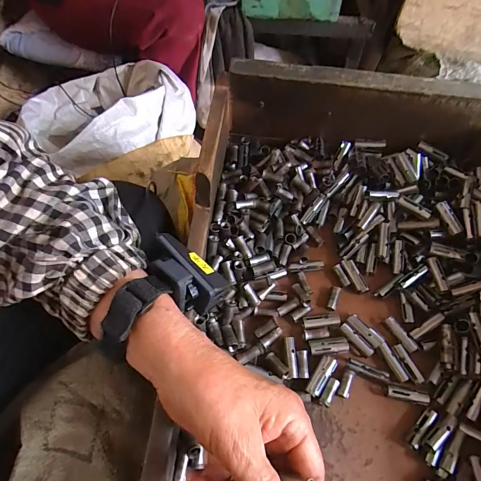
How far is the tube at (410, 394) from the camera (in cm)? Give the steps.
Opposite edges: (386, 389), (430, 400)
Actual span ≈ 4.1 cm
Apparent span = √((430 − 386)² + (400 − 389)²) = 45 px
Focal length ≈ 330 px
Distance from the camera = focal length × actual span / apparent span = 330 × 4.1 / 45 = 30.1 cm
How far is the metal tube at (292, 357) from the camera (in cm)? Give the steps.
Opposite edges: (288, 336), (294, 378)
Actual span ≈ 4.0 cm
Apparent span = √((294 − 288)² + (378 − 336)²) = 42 px
Distance from the camera = focal length × actual span / apparent span = 330 × 4.0 / 42 = 31.4 cm
